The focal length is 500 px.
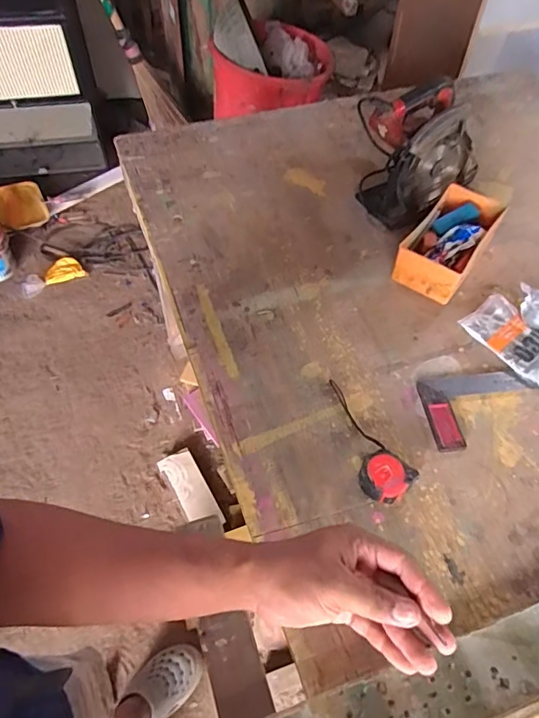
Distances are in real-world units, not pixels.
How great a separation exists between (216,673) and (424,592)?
320 millimetres

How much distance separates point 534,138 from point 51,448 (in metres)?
1.716

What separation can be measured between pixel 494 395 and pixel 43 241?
6.991ft

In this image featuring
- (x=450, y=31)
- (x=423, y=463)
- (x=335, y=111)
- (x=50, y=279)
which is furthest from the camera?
(x=50, y=279)

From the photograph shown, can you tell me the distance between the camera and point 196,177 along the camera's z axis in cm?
114.7

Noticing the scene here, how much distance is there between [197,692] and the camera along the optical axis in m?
1.287

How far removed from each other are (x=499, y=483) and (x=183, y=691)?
38.74 inches

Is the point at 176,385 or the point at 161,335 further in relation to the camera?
the point at 161,335

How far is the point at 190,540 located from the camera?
16.31 inches

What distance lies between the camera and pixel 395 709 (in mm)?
547

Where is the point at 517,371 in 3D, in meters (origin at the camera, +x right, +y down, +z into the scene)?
(0.413, 0.021, 0.840)

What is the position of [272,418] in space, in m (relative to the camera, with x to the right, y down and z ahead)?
(0.005, 0.093, 0.781)

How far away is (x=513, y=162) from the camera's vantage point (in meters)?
1.229

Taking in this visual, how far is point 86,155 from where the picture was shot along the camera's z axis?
8.181 feet

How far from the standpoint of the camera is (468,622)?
618mm

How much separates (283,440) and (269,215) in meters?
0.522

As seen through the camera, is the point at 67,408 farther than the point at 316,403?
Yes

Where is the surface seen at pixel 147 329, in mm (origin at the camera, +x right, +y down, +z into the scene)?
(-486, -118, 2003)

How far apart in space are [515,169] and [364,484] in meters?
0.937

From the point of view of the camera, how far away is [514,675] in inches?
22.44

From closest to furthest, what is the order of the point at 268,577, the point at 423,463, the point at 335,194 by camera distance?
the point at 268,577, the point at 423,463, the point at 335,194

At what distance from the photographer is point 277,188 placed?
1.120m
